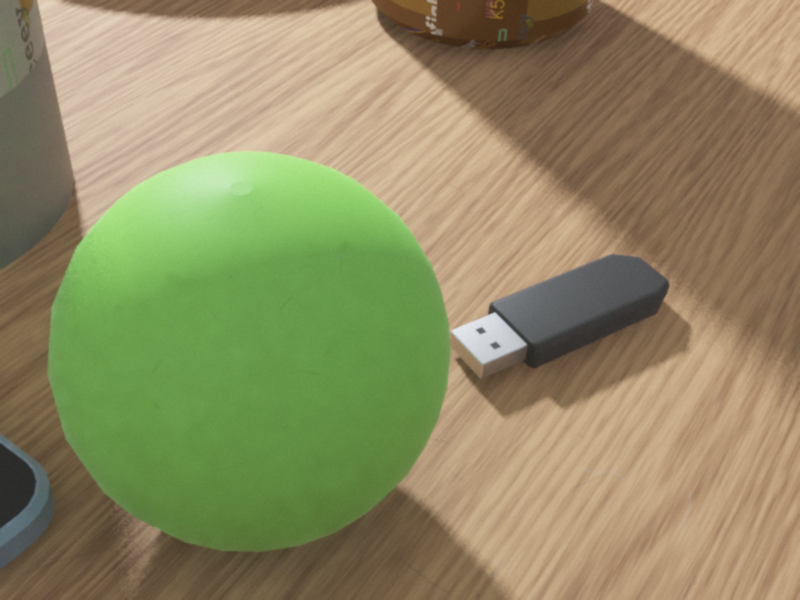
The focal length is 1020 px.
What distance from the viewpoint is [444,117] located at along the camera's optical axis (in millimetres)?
297

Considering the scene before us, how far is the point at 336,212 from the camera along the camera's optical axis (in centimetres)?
15.4

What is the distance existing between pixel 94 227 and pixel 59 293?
0.46 inches

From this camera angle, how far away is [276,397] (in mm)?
142

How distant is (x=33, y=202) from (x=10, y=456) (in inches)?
3.00

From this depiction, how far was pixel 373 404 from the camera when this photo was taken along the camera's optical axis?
149 mm

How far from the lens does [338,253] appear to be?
149 millimetres

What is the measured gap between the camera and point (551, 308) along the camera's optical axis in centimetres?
22.5

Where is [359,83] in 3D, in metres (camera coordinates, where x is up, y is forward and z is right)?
(0.065, 0.310, -0.012)

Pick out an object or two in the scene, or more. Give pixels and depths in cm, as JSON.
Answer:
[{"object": "ball", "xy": [249, 351], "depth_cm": 14.1}]

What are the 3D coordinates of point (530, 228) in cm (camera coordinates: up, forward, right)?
(1.8, 25.8, 3.3)

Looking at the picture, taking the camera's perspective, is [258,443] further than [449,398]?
No

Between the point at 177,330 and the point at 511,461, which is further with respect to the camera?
the point at 511,461

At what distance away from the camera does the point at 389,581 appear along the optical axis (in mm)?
180

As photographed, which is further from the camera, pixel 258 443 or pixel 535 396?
pixel 535 396

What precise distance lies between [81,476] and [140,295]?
65mm

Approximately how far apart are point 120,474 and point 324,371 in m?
0.035

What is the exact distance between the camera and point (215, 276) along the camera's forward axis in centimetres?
14.3
